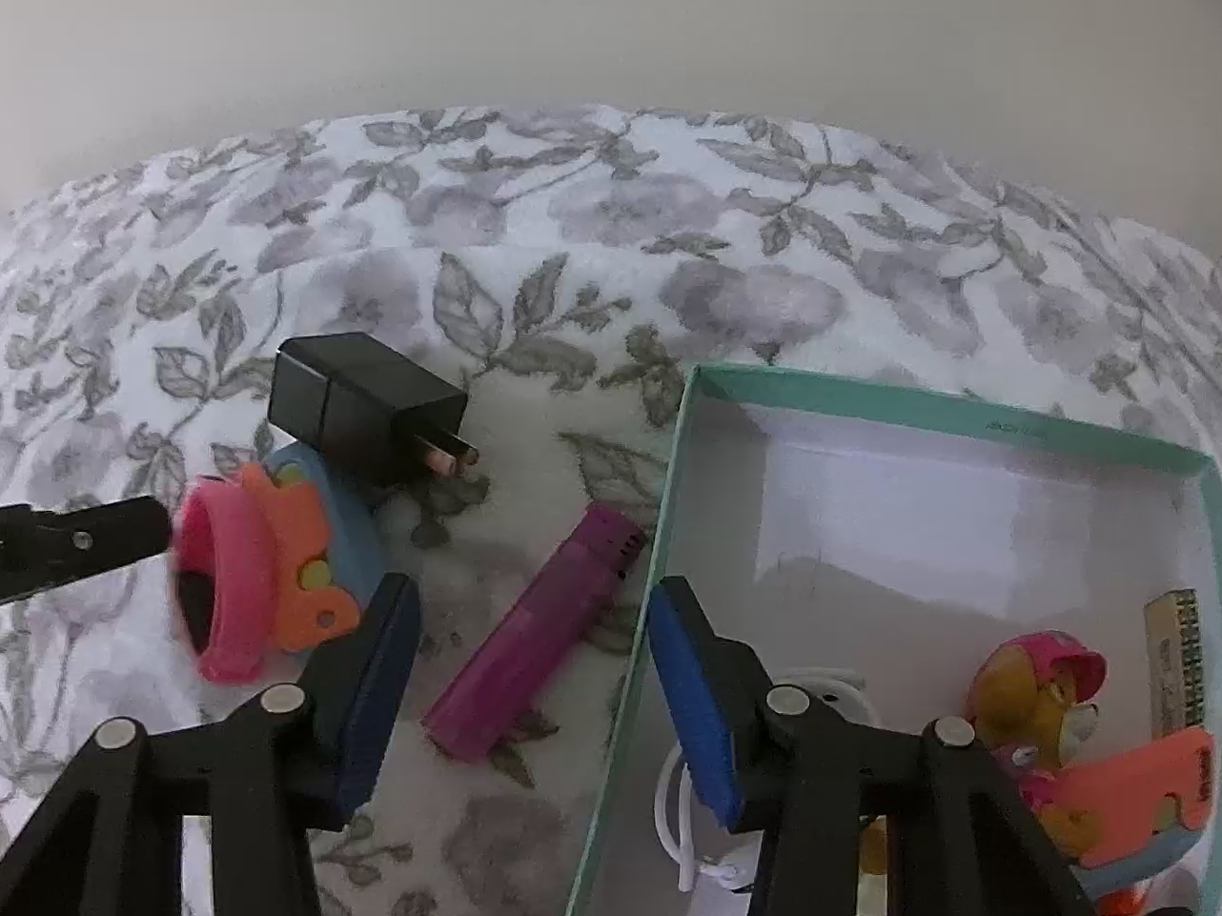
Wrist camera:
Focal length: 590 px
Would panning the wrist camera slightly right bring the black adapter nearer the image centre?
No
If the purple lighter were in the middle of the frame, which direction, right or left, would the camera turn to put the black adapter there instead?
Left
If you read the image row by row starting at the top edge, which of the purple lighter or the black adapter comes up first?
The black adapter
